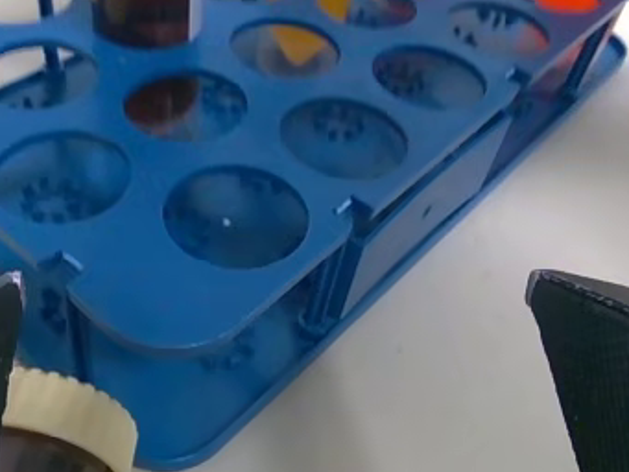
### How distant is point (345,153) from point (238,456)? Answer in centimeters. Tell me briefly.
Just about 7.0 centimeters.

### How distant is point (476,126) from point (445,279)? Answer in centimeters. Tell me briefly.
Just about 4.4 centimeters.

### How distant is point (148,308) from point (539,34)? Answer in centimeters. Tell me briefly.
Just about 14.6 centimeters.

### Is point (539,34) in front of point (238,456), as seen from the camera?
No

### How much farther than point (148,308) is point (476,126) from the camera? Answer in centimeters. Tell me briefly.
Roughly 5.6 centimeters.

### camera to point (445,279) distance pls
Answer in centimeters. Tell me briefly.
Around 20.1 centimeters.

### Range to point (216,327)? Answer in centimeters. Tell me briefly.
Around 12.1 centimeters.

